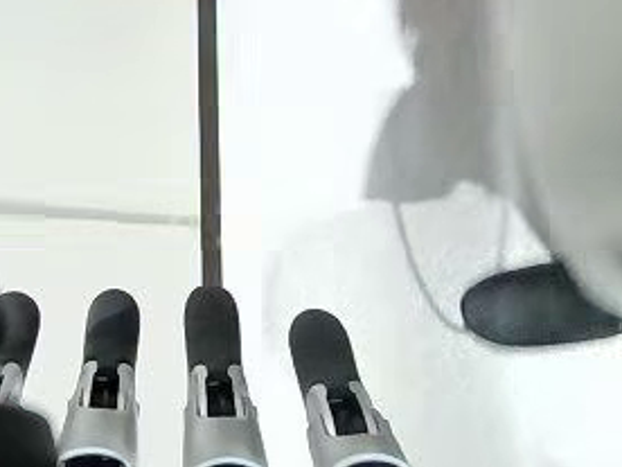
farther from camera: pixel (25, 147) than pixel (145, 244)? Reply YES or NO.
NO
how far between pixel (517, 168) and pixel (25, 147)
Give it in cm. Round it.
40
please estimate depth for pixel (494, 314)
Give it in cm. Round it.
62
